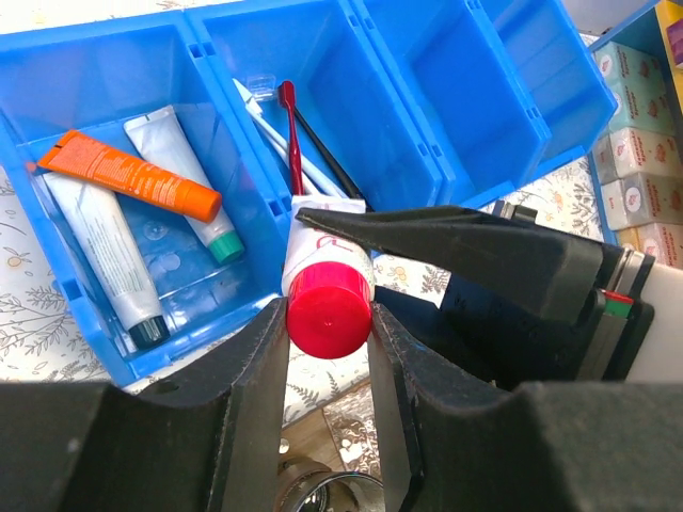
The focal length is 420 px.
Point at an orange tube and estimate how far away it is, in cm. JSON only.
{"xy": [81, 157], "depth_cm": 34.4}
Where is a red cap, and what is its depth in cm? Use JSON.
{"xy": [328, 312], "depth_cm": 12.6}
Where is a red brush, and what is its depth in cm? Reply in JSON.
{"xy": [285, 91], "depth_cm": 42.2}
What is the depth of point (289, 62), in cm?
42.1
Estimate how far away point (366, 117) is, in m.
0.410
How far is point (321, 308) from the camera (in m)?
0.126
